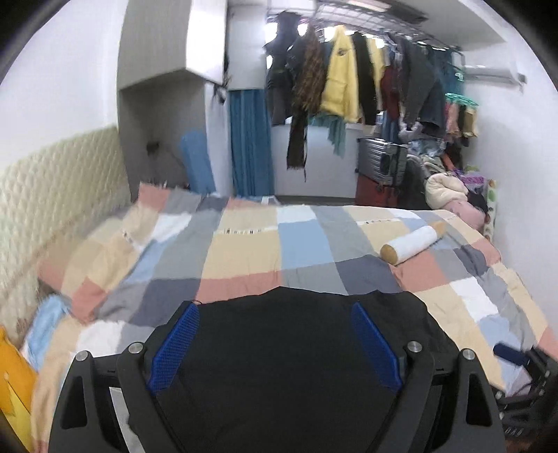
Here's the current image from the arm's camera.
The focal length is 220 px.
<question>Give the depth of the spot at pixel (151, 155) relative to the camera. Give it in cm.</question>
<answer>127 cm</answer>
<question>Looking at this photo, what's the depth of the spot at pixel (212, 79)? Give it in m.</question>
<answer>1.13 m</answer>
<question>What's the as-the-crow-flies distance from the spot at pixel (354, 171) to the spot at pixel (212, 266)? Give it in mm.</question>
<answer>2176 mm</answer>
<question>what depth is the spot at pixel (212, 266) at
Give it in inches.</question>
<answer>25 in</answer>
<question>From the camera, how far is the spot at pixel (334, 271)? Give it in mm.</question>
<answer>609 mm</answer>
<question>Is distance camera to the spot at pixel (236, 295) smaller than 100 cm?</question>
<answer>yes</answer>
